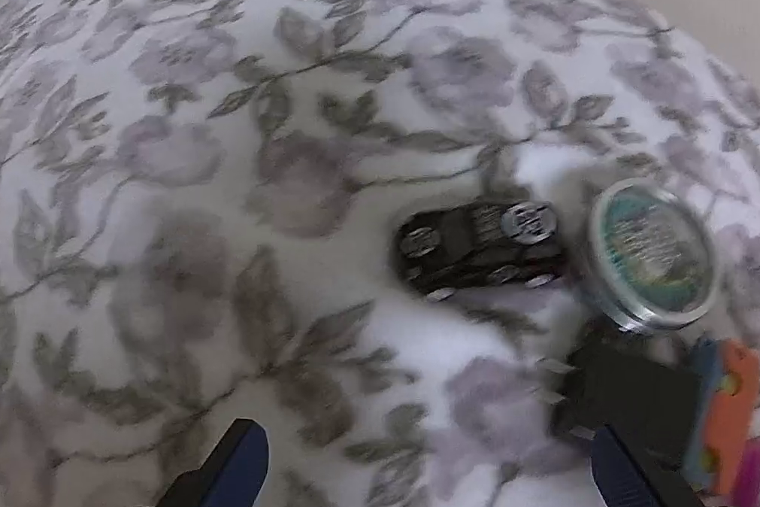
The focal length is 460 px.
(1) Given the location of the round tin located at (651, 264), what camera-frame translation (left/right, up/down, forward/back) would bring the black toy car located at (479, 253) to it? [millimeters]
Solution: Right 73 millimetres; down 3 millimetres; forward 3 millimetres
(2) The location of the black toy car located at (479, 253): how do I move the orange-and-blue toy located at (726, 418) there, using the camera's left/right, up/down and forward/back? [millimeters]
Solution: Left 111 millimetres; up 69 millimetres; forward 6 millimetres
(3) Would the black toy car turn out narrow enough for fingers spreading to 20 millimetres?
Solution: No
